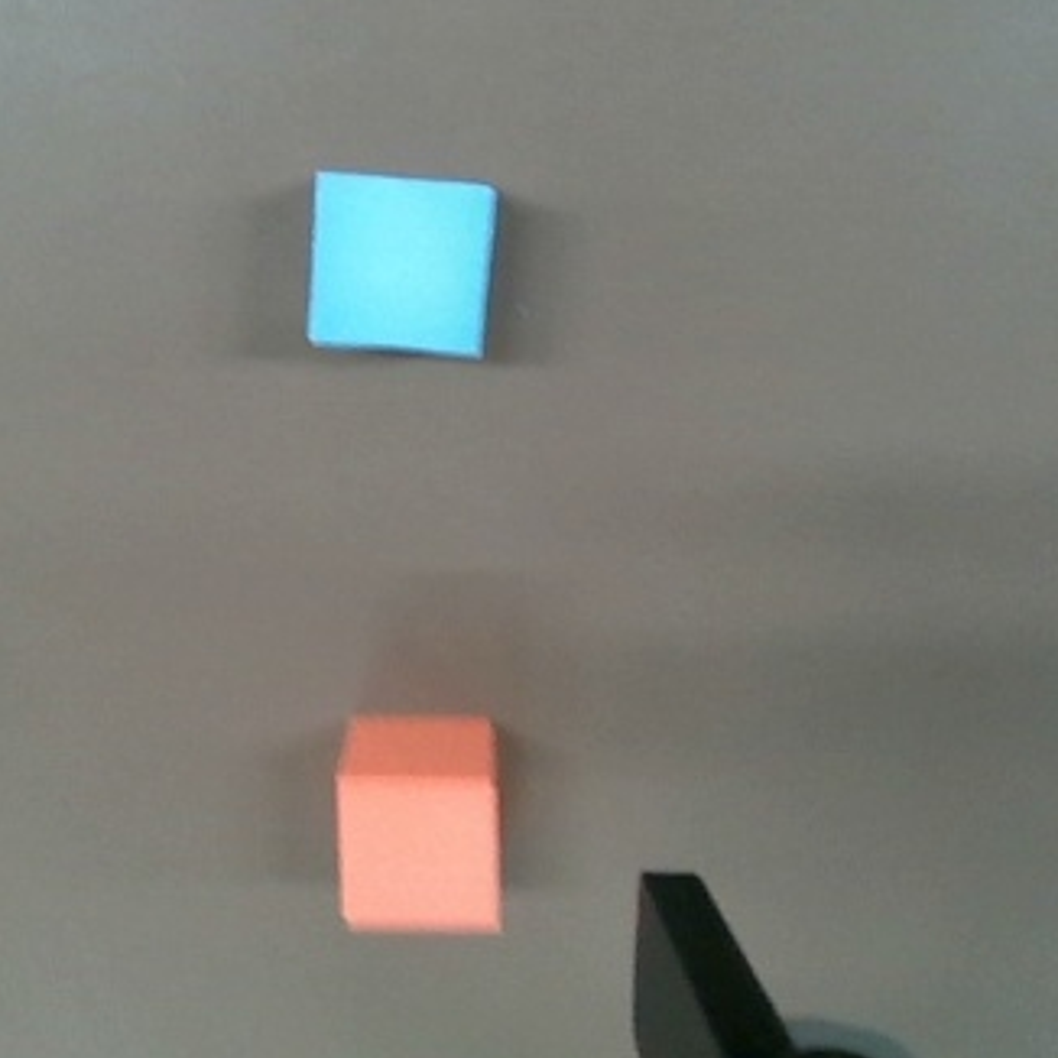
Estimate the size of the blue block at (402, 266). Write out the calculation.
True size ≈ 6.6 cm
Edge pixels: (310, 259), (495, 273)
Apparent size = √((495 − 310)² + (273 − 259)²) = 186 px
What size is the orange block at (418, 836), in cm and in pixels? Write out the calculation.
True size ≈ 8.7 cm
Edge pixels: (418, 715), (418, 933)
Apparent size = 933 − 715 = 218 px
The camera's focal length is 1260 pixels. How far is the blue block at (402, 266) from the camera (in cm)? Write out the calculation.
Depth = focal length × true size ÷ apparent size = 1260 × 6.6 ÷ 186 = 44.7 cm
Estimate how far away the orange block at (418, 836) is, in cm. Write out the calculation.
Depth = focal length × true size ÷ apparent size = 1260 × 8.7 ÷ 218 = 50.3 cm
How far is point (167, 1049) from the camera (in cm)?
58.0
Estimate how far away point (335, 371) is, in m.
0.508
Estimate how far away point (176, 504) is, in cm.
52.4
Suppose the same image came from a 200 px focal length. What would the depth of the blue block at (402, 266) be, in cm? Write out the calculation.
Depth = focal length × true size ÷ apparent size = 200 × 6.6 ÷ 186 = 7.1 cm
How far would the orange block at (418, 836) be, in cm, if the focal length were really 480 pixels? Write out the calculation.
Depth = focal length × true size ÷ apparent size = 480 × 8.7 ÷ 218 = 19.2 cm
